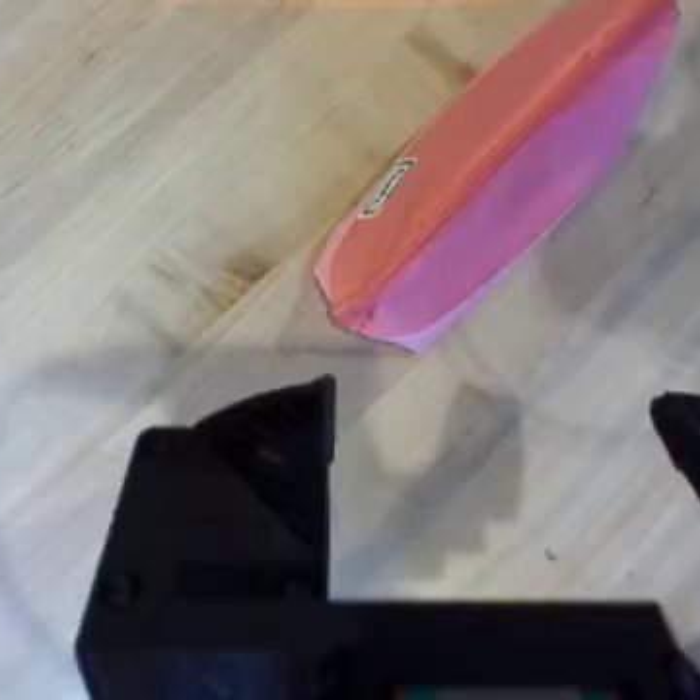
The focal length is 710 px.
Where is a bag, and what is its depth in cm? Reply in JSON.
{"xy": [498, 177], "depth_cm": 30.8}
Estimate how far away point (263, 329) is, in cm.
37.6
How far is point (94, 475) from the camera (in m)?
0.356
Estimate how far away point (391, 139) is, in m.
0.396
